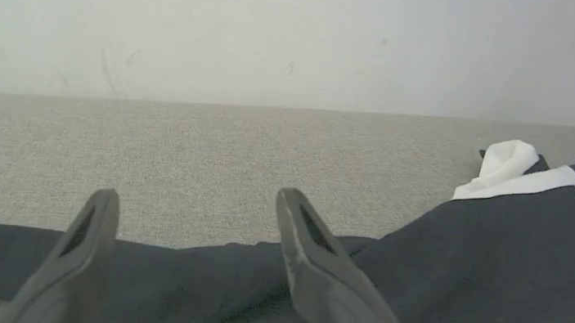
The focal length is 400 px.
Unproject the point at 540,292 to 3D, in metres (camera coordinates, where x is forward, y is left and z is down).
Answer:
(0.218, -0.119, 0.062)

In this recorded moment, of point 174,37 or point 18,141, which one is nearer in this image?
point 18,141

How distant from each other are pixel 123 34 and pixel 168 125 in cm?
23.0

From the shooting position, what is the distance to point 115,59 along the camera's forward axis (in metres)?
0.534

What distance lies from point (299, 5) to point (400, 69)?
0.616 ft

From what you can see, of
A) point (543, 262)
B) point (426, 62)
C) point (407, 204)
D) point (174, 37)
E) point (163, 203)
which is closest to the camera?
point (543, 262)

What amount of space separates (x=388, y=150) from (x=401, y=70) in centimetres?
28.9

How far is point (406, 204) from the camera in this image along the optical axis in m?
0.317

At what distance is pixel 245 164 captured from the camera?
32.5cm

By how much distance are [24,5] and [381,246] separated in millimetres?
515

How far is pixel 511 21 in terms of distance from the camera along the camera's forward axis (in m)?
0.626

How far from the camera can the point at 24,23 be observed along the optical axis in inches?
18.80

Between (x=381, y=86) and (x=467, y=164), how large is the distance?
0.930 feet

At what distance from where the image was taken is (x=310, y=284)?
84mm

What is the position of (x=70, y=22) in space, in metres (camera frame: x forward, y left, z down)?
(0.490, 0.284, -0.184)

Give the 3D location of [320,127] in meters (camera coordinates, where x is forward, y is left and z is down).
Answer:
(0.418, -0.031, -0.033)

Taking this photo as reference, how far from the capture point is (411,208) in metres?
0.312

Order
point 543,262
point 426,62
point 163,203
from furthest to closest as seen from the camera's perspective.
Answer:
point 426,62, point 163,203, point 543,262

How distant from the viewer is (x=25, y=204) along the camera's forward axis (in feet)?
0.798

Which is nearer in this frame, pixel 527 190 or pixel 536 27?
pixel 527 190

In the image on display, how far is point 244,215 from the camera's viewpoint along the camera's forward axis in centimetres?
27.1

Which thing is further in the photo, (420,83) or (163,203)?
(420,83)
